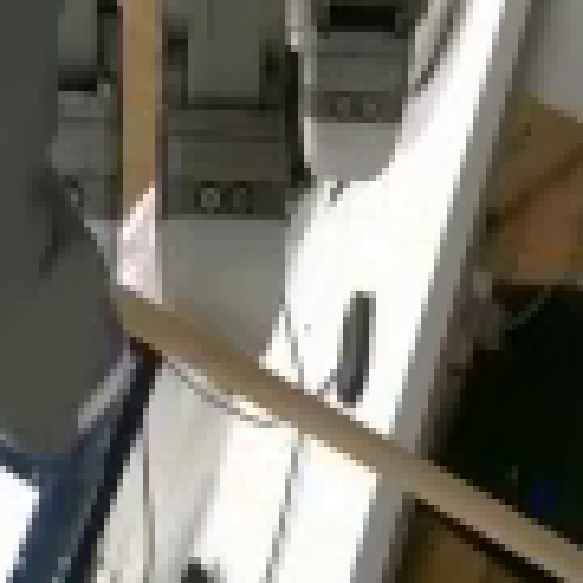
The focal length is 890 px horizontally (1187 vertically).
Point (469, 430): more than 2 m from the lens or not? No.
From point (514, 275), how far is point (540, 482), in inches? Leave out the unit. 44
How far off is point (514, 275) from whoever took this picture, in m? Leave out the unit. 1.98
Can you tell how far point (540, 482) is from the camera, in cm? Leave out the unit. 90
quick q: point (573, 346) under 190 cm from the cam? Yes.
